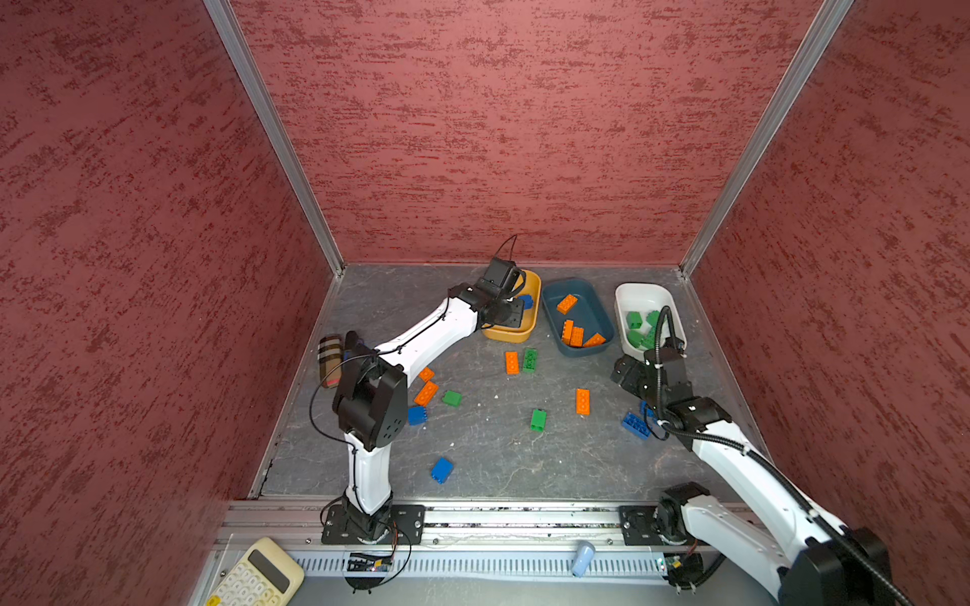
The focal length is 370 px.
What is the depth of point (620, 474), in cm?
82.6
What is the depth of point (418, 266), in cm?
123.6
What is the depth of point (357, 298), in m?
1.153
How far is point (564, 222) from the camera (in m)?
1.134
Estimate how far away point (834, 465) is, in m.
0.729
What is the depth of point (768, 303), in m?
0.911
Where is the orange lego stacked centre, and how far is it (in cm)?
(567, 329), 104.7 cm
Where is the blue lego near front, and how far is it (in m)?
(442, 468), 0.833 m
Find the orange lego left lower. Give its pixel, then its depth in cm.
(424, 396), 93.6 cm
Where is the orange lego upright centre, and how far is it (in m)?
(513, 365), 0.994 m
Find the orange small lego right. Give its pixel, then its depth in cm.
(577, 340), 104.1 cm
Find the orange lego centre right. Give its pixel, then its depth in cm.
(597, 339), 104.3 cm
